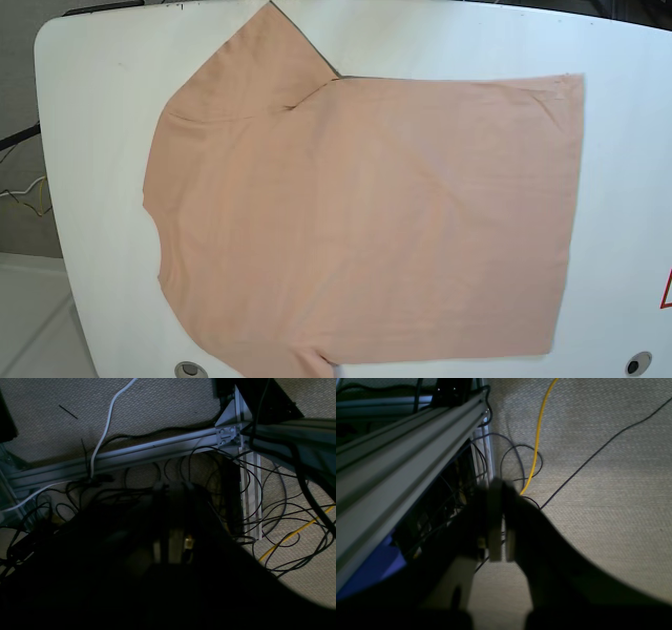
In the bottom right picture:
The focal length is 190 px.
Which lies at a shorter distance from the camera: the spot at pixel [626, 534] or the spot at pixel [639, 468]? Answer in a sentence. Answer: The nearer to the camera, of the spot at pixel [626, 534] and the spot at pixel [639, 468], is the spot at pixel [639, 468].
Please report how much more distance separates the camera from the spot at pixel [597, 528] than from the spot at pixel [599, 470]. Answer in a sentence. Answer: Behind the spot at pixel [599, 470], at a greater camera distance, sits the spot at pixel [597, 528], by 10.5 cm.
The spot at pixel [634, 431] — depth? Answer in a sentence. Answer: Measured from the camera, the spot at pixel [634, 431] is 51.7 cm away.
Range to the spot at pixel [576, 449]? Answer in a sentence. Answer: The photo places the spot at pixel [576, 449] at a depth of 55.2 cm.
